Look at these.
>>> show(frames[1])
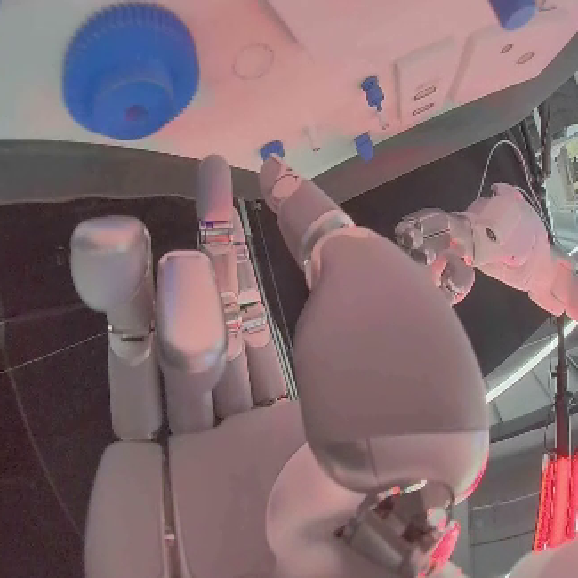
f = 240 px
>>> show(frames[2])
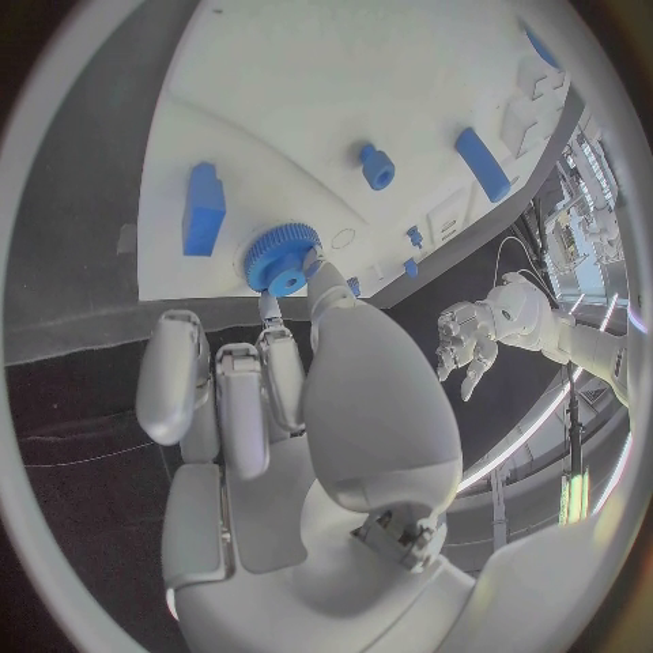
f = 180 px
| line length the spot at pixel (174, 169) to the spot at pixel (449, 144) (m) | 0.14 |
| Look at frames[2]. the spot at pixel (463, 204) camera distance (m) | 0.17 |
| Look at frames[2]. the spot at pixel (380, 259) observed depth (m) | 0.23 |
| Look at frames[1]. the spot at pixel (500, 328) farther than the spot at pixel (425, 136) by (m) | 0.78 |
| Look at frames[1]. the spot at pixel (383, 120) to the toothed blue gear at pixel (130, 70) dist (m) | 0.22 |
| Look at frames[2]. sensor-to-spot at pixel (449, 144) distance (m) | 0.07 |
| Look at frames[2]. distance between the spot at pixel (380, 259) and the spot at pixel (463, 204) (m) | 0.13 |
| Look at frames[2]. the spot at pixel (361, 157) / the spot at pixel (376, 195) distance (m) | 0.04 |
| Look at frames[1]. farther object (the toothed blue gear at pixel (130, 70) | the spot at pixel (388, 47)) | spot at pixel (388, 47) |
